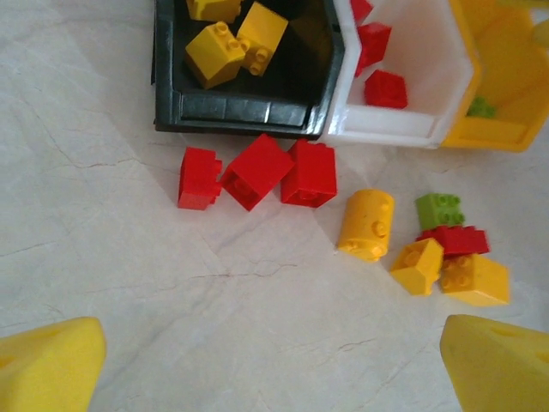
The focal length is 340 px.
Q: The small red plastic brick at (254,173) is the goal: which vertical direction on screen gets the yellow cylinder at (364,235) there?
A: up
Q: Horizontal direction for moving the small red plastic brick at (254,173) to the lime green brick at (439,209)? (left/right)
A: right
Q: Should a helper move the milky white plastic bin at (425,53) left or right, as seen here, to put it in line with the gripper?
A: left
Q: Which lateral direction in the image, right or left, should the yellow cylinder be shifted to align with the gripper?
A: left
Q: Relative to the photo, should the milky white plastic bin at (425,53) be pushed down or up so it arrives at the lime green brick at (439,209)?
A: down
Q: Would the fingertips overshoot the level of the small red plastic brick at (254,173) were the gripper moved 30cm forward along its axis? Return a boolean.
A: True
